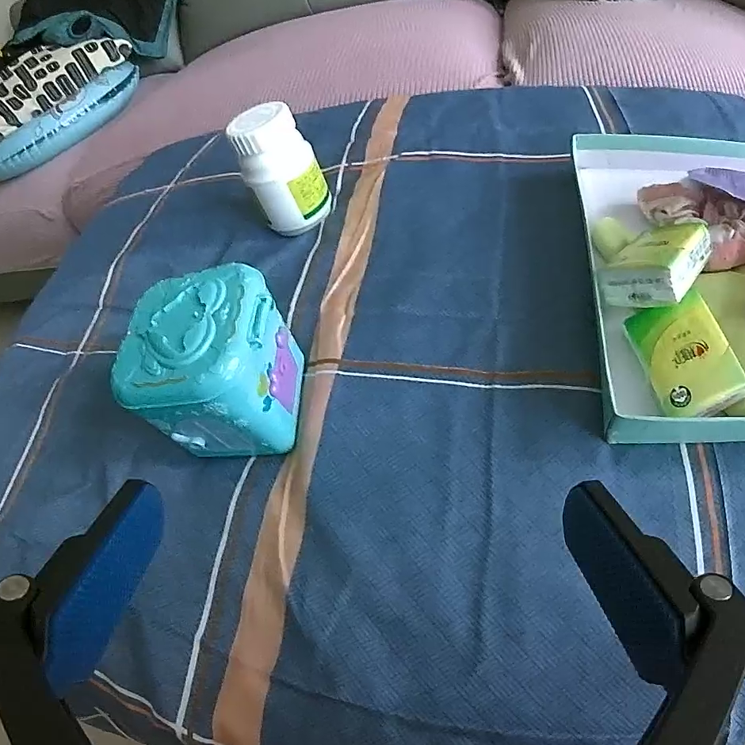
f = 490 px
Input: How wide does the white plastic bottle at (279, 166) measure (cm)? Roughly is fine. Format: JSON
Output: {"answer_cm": 6}
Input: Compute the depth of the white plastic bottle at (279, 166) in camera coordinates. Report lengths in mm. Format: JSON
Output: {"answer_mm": 334}
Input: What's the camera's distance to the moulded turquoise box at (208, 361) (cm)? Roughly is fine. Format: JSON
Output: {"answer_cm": 21}
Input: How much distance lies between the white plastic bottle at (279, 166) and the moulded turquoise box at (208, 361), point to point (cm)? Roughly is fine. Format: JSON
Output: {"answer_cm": 19}
